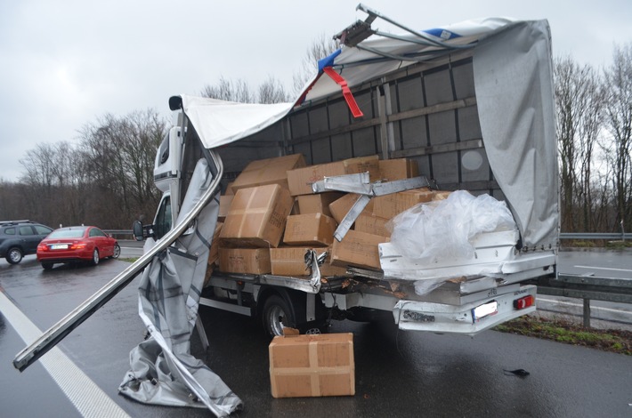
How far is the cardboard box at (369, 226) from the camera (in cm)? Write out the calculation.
Edges: (354, 224), (390, 232)
Physical size ≈ 36.2 cm
Size in the image = √((390 - 354)² + (232 - 224)²) = 37 px
Focal length ≈ 450 px
Distance from the camera = focal length × physical size / size in the image = 450 × 36.2 / 37 = 440.3 cm
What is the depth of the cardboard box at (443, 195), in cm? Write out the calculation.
Edges: (434, 191), (452, 191)
Physical size ≈ 17.2 cm
Size in the image = 452 - 434 = 18 px
Distance from the camera = focal length × physical size / size in the image = 450 × 17.2 / 18 = 430.0 cm
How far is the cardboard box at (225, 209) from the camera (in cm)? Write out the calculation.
Edges: (228, 194), (219, 221)
Physical size ≈ 39.6 cm
Size in the image = √((228 - 219)² + (221 - 194)²) = 28 px
Distance from the camera = focal length × physical size / size in the image = 450 × 39.6 / 28 = 636.4 cm
